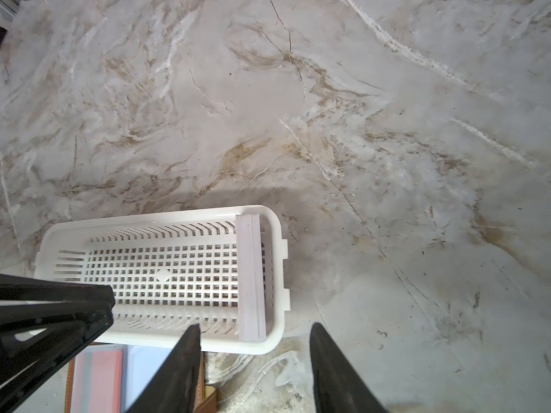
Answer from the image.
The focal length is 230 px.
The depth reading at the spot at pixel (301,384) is 195 millimetres.
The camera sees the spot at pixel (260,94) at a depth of 275 millimetres.
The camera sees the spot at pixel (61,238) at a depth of 246 millimetres.
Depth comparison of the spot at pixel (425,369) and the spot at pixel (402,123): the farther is the spot at pixel (402,123).
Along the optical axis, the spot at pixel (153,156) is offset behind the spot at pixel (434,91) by 51 millimetres.
